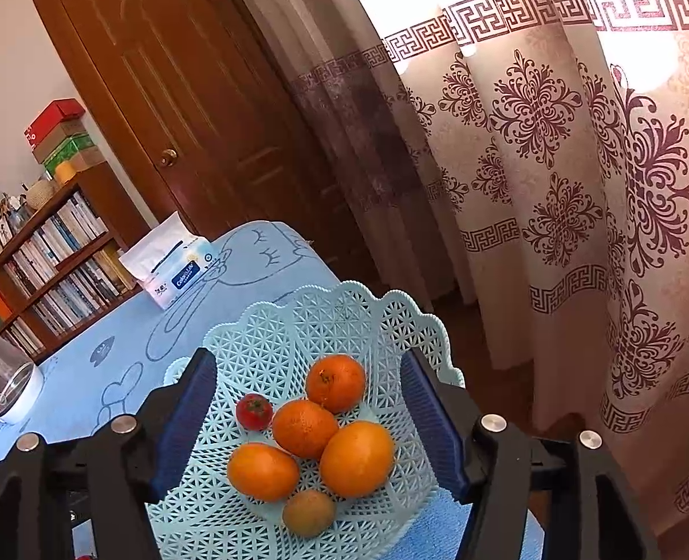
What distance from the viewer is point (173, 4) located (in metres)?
0.928

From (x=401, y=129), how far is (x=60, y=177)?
3.977 feet

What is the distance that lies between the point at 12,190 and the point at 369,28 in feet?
5.472

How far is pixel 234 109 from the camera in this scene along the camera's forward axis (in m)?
1.195

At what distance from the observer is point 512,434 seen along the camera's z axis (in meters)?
0.073

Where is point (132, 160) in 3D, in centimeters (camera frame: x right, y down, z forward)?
(-86.5, -49.2, 120.2)

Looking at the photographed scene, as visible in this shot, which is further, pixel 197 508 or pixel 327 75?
pixel 327 75

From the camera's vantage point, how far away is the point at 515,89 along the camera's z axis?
31.4 centimetres

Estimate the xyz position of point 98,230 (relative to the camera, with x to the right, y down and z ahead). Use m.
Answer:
(-0.973, -0.191, 1.142)

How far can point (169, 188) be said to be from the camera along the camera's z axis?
1.289 meters

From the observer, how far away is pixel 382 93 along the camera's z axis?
80.5cm

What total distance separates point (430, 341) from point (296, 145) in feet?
4.150

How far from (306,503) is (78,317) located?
167.7cm

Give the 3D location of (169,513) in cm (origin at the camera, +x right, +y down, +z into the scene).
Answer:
(-10.0, 14.3, 15.8)

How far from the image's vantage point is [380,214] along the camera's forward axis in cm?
103.6

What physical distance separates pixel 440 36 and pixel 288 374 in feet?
1.784

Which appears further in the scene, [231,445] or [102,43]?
[102,43]

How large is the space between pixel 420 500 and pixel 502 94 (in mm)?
382

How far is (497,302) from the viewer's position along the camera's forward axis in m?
0.739

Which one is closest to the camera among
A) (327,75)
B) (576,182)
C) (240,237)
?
(576,182)

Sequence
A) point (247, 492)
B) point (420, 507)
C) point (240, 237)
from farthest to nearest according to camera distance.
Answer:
point (240, 237)
point (247, 492)
point (420, 507)

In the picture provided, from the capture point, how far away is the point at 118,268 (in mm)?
1211
